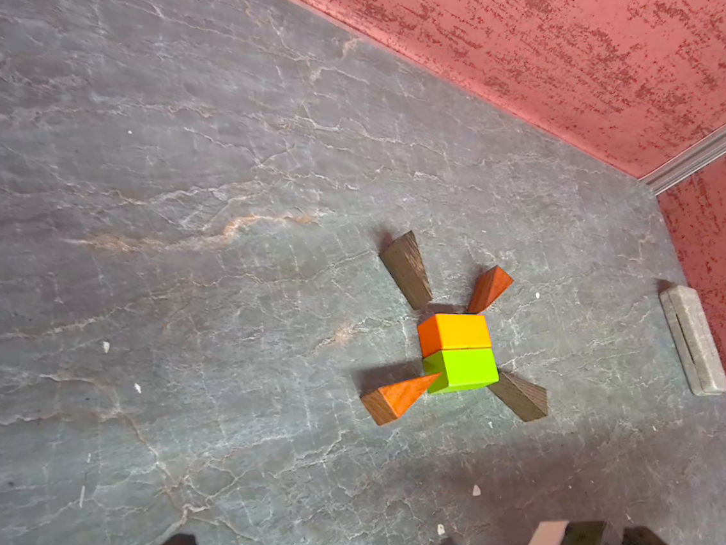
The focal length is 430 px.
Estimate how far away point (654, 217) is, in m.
0.831
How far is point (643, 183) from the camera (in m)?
0.860
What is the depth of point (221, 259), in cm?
31.3
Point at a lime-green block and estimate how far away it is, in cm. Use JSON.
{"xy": [468, 365], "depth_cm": 37.3}
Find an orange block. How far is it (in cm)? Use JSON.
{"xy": [386, 402], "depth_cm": 31.6}
